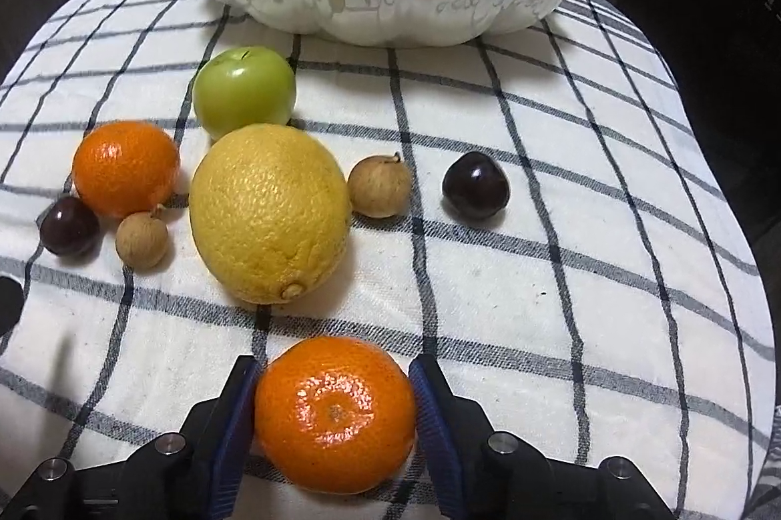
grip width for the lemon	5.1cm.
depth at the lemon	11.3cm.
